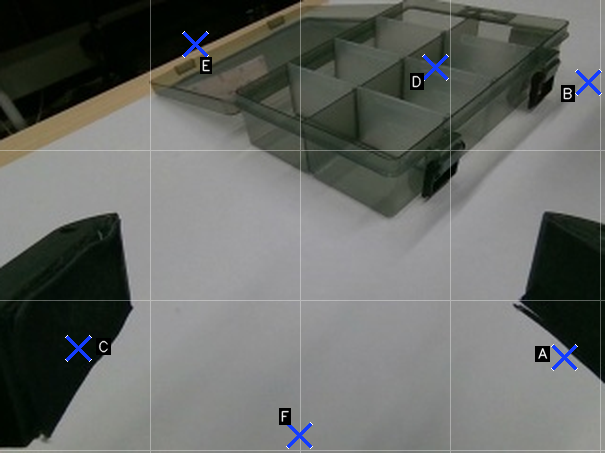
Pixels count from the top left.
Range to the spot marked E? 1.138 m from the camera.
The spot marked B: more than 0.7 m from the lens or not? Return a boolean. false
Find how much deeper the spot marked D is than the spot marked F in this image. The gap is 0.106 m.
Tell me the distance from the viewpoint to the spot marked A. About 0.163 m from the camera.
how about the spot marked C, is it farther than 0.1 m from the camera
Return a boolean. false
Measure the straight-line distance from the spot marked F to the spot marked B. Roughly 0.317 m.
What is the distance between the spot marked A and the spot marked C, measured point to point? My estimate is 0.173 m.
